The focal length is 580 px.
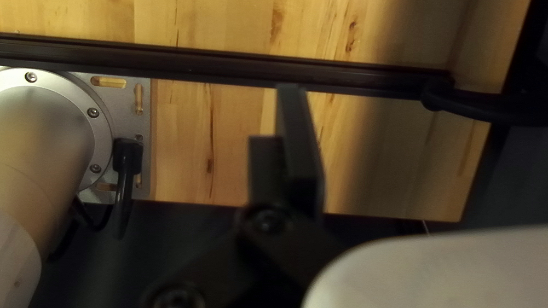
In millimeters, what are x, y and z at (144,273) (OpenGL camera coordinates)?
(-138, -127, -621)

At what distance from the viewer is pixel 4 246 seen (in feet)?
1.055

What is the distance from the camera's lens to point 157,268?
2.047 ft

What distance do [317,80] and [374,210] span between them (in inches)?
5.84

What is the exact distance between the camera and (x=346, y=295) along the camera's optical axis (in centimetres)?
7.4

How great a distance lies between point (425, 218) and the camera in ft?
1.790

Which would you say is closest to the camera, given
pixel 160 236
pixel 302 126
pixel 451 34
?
pixel 302 126

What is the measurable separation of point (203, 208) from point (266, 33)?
0.899 feet

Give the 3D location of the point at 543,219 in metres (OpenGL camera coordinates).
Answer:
(0.228, -0.055, -0.518)

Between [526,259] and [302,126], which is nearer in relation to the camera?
[526,259]

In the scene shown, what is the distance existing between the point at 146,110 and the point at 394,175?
222 millimetres

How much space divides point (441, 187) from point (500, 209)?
8.0 centimetres

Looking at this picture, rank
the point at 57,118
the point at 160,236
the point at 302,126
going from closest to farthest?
the point at 302,126, the point at 57,118, the point at 160,236

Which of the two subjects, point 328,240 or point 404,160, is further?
point 404,160

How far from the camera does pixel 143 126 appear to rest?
0.488 m

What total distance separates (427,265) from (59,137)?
0.379 m

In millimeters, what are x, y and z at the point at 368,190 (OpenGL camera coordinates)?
(83, -31, -527)

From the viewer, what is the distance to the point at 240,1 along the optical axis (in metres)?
0.432

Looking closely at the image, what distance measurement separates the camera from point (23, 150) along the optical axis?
0.377 m

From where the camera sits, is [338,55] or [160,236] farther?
[160,236]

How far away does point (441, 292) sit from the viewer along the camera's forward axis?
0.074 meters

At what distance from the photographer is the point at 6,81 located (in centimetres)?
45.0

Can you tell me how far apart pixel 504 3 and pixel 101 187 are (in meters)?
0.365
